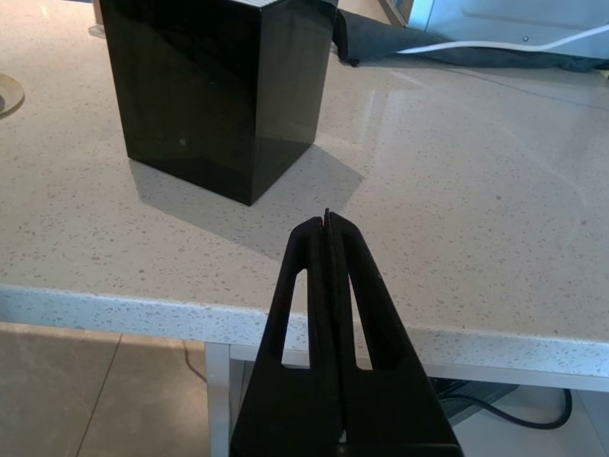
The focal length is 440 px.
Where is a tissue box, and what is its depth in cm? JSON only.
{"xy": [219, 60], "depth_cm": 28.6}
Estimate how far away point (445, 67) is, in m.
0.629
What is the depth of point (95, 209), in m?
0.337
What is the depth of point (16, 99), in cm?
43.8
